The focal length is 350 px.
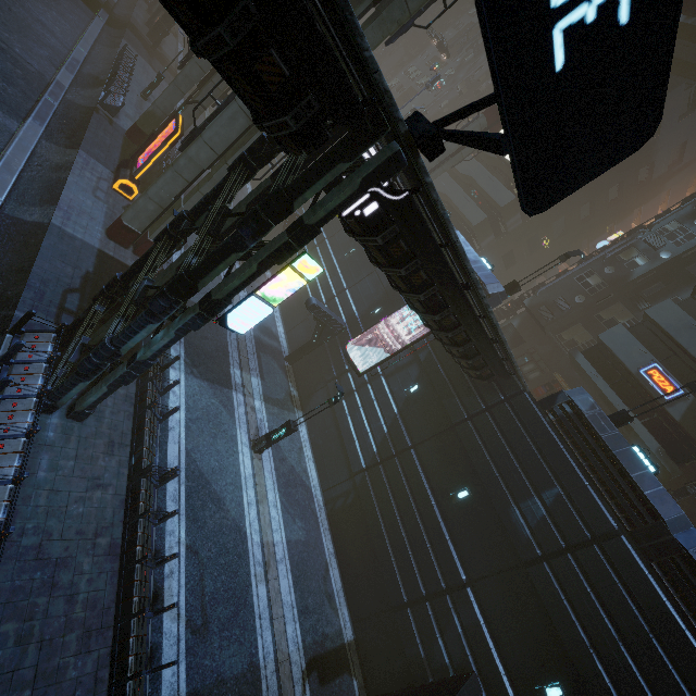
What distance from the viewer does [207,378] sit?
16734 mm

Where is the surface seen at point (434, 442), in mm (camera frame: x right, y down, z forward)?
(4293, 4671, 17281)

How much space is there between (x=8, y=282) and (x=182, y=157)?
791 cm

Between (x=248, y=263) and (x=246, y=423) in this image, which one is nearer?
(x=248, y=263)

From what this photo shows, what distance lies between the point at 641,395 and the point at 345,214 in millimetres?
23230

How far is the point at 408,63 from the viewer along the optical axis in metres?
58.1

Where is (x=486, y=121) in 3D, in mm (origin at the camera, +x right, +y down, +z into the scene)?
(11144, -18223, 27969)

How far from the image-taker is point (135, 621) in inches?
346

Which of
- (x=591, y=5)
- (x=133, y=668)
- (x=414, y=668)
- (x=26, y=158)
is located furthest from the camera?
(x=26, y=158)

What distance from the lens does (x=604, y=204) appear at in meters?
37.9

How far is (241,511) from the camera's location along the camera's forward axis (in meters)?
14.3

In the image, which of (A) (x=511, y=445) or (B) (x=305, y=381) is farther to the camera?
(B) (x=305, y=381)

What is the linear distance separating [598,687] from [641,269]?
25.3 meters

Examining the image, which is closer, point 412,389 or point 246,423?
point 246,423

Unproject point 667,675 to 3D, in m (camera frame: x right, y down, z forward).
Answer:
(9.69, 9.95, 10.56)

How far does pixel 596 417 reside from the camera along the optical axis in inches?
576

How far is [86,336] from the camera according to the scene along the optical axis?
10.3 metres

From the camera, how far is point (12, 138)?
15.9m

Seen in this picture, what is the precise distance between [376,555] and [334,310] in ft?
48.8

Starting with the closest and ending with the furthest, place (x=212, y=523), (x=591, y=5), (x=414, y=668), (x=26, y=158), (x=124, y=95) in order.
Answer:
1. (x=591, y=5)
2. (x=212, y=523)
3. (x=414, y=668)
4. (x=26, y=158)
5. (x=124, y=95)

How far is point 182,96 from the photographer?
21469mm

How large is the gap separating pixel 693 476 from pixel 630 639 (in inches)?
592

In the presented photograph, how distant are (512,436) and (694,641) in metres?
7.64
